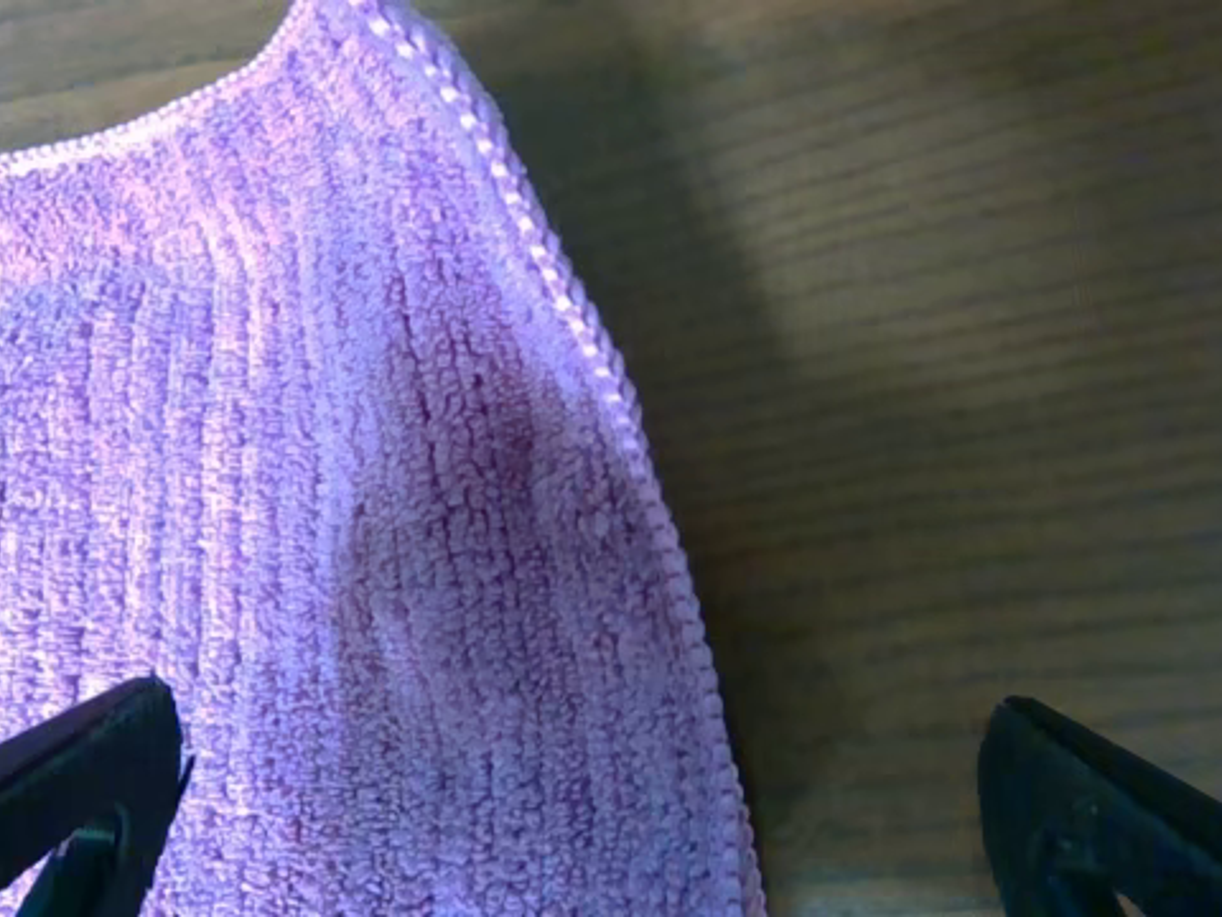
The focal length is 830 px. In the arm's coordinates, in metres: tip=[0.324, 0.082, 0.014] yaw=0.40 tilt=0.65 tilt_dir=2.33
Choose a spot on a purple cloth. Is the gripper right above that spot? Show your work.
Purple cloth: pixel (207, 436)
Where the gripper would land: (614, 730)
Error right in the image ≈ -0.067 m
Error up in the image ≈ 0.044 m
Image right, in the arm's axes = (cos(yaw), sin(yaw)) = (cos(0.40), sin(0.40)) = (0.921, 0.389)
Image up, in the arm's axes = (-sin(yaw), cos(yaw)) = (-0.389, 0.921)
Move = error right · image right + error up · image up = -0.067 · (0.921, 0.389) + 0.044 · (-0.389, 0.921) = (-0.079, 0.014) m
New position = tip + move = (0.324, 0.082) + (-0.079, 0.014) = (0.245, 0.096) m
Length of the move = √((-0.079)² + 0.014²) = 0.080 m
Lined up (within 0.02 m)? 0.080 ≥ 0.02, so no
